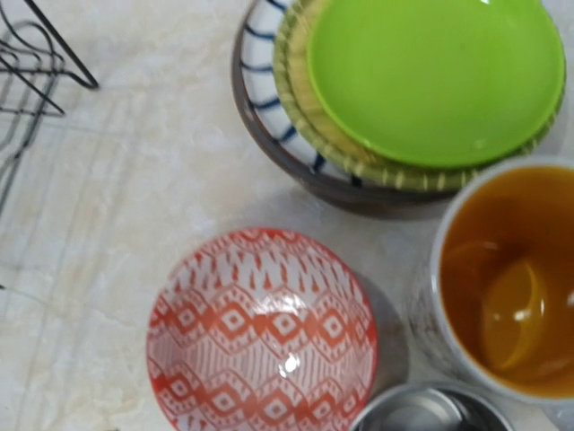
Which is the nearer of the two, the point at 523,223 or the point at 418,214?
the point at 523,223

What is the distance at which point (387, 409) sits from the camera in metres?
0.245

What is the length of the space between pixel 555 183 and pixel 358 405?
0.420ft

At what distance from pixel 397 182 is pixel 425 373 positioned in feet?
0.365

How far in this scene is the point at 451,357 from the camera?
0.507ft

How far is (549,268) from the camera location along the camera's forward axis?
0.224m

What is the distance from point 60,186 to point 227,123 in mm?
139

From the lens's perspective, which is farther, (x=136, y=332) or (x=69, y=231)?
(x=69, y=231)

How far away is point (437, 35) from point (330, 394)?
22.0 cm

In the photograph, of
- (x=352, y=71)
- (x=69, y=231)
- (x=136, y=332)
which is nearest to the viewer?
(x=352, y=71)

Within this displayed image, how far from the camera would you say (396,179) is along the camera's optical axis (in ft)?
0.780

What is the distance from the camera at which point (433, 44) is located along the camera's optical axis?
26.3cm

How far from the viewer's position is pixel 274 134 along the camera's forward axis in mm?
275

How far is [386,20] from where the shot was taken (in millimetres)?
271

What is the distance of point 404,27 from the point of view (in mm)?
269

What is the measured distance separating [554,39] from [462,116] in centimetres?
7.5

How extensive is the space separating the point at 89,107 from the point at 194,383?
0.233m

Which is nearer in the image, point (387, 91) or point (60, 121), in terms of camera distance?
point (387, 91)

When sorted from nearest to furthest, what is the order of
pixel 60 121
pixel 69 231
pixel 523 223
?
pixel 523 223 → pixel 69 231 → pixel 60 121

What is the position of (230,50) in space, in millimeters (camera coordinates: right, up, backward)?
(-39, 125, -334)

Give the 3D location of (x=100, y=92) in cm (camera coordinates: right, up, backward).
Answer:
(-14.7, 10.0, -34.7)

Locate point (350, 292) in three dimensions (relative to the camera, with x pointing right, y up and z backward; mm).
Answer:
(33, -37, -221)

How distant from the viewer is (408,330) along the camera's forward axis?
0.850 feet
